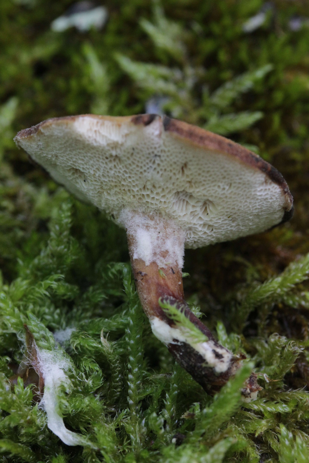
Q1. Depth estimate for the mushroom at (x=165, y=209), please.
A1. Approximately 7.0 cm.

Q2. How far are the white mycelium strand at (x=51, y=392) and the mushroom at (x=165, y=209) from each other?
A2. They're about 3.1 cm apart.

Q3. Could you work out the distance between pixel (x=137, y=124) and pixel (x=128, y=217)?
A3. I'd say 1.8 cm.

